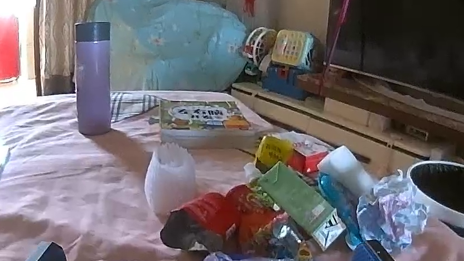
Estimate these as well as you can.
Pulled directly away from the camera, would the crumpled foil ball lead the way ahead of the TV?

no

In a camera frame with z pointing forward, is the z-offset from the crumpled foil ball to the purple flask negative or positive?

positive

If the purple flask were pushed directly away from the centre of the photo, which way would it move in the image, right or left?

left

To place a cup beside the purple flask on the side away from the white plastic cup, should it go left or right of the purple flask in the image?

left

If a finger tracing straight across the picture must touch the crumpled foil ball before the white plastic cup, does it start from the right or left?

right

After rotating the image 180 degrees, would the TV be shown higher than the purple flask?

no

